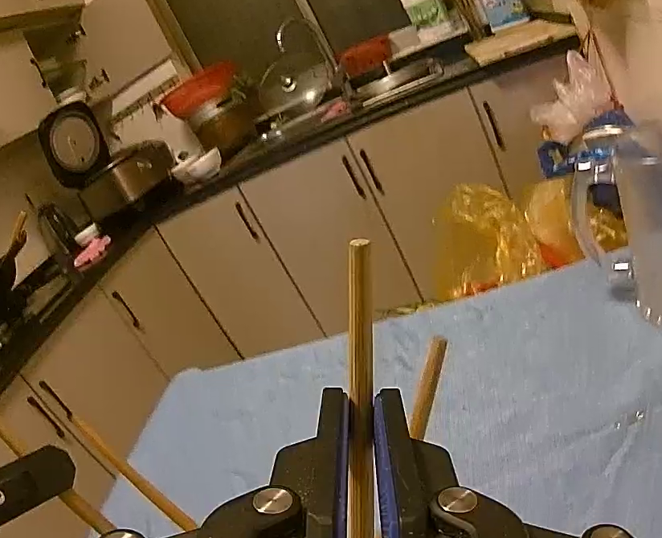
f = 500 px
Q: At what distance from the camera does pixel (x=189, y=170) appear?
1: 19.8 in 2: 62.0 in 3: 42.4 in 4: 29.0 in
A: 2
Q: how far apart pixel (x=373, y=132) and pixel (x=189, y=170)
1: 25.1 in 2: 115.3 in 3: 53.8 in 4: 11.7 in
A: 1
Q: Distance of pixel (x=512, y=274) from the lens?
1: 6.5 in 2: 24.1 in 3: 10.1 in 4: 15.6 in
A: 2
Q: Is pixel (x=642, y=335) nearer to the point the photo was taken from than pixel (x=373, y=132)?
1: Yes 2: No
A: 1
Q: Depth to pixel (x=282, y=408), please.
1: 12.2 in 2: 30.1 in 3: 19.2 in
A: 3
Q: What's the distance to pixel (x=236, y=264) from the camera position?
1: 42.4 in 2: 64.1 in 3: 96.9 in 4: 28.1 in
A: 2
